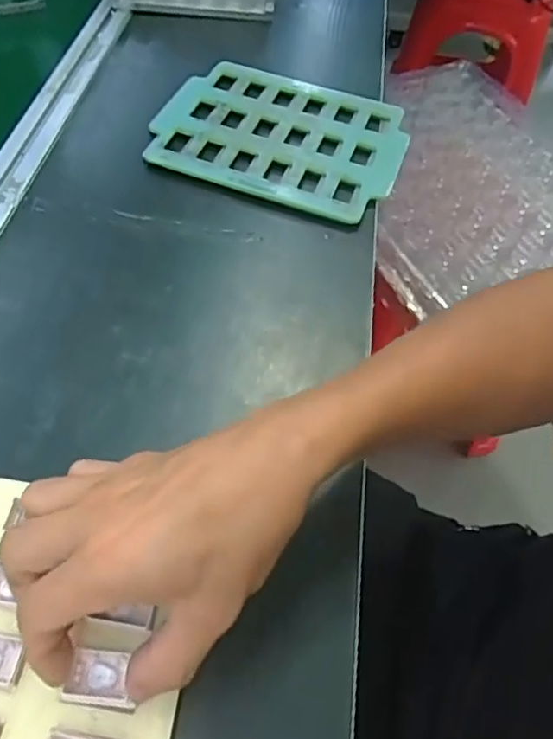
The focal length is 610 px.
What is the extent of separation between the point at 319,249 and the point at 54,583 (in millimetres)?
328

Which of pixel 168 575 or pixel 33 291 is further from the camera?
pixel 33 291

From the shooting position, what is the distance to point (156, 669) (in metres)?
0.262

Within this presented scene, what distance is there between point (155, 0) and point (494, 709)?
2.426ft

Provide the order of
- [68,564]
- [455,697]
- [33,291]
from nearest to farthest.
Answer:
[68,564], [455,697], [33,291]

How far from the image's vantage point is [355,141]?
21.97 inches

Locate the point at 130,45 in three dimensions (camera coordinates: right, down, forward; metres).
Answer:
(-0.167, -0.373, 0.662)

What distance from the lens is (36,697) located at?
11.08 inches

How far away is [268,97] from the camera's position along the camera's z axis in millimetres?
598

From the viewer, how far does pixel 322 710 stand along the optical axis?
0.329 m

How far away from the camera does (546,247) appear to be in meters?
0.789

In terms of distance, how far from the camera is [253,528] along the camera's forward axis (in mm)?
253

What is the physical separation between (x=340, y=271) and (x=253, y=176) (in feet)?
0.386

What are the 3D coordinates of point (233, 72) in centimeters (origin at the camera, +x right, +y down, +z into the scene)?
(-4.4, -30.9, 60.5)

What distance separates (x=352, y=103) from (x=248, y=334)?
0.982 ft

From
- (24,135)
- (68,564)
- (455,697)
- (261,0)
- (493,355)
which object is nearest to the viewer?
(68,564)

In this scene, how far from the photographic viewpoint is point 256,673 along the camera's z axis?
0.334 m

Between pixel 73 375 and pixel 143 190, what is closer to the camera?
pixel 73 375

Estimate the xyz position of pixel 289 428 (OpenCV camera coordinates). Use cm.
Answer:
(0.5, 2.5, 27.1)

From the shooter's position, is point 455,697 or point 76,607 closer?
point 76,607

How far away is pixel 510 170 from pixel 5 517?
2.683 feet

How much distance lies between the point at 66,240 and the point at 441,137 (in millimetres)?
649

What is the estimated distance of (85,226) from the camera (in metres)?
0.484
